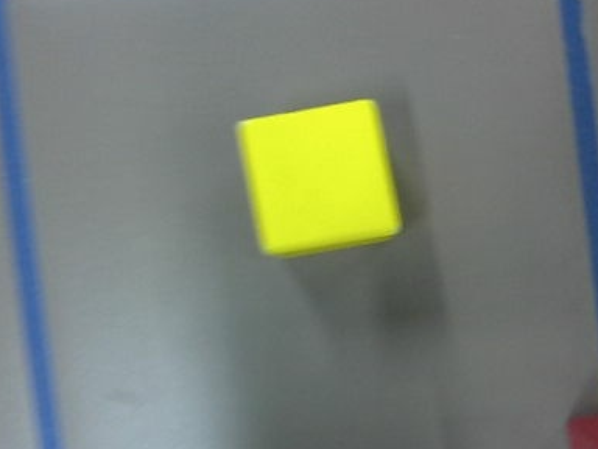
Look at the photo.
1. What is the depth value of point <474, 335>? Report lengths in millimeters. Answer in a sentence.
The depth of point <474, 335> is 302mm.
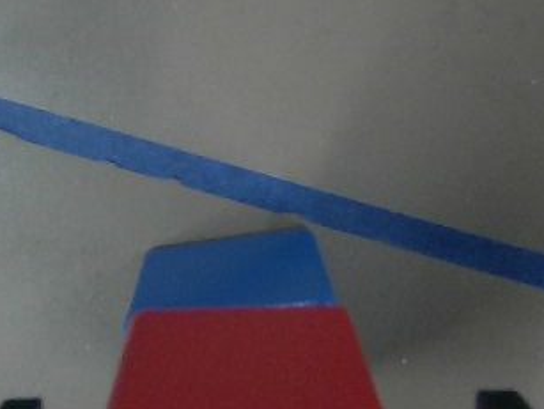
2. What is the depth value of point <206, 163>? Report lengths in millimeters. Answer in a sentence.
The depth of point <206, 163> is 229mm.
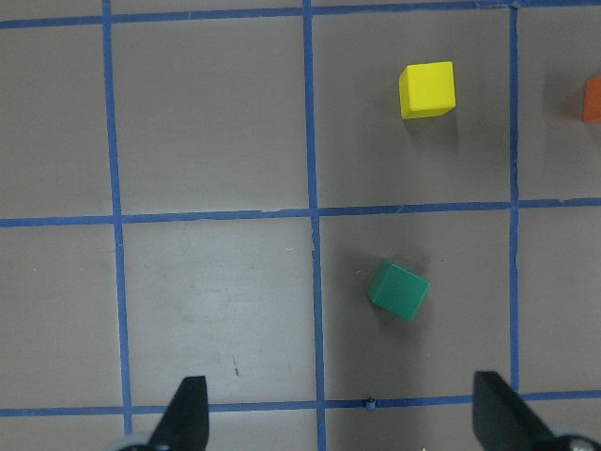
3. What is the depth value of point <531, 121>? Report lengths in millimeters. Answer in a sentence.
The depth of point <531, 121> is 524mm.
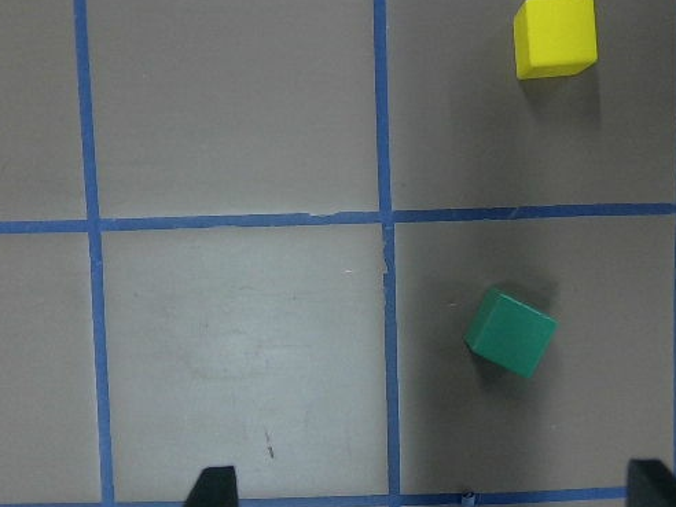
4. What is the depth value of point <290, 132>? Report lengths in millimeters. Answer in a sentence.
The depth of point <290, 132> is 524mm.
